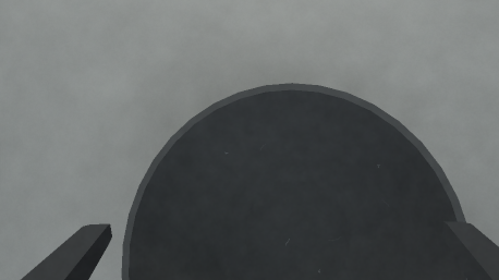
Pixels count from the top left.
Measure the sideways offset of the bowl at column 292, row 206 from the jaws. 8 millimeters right
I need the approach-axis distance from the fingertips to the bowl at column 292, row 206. approx. 78 millimeters
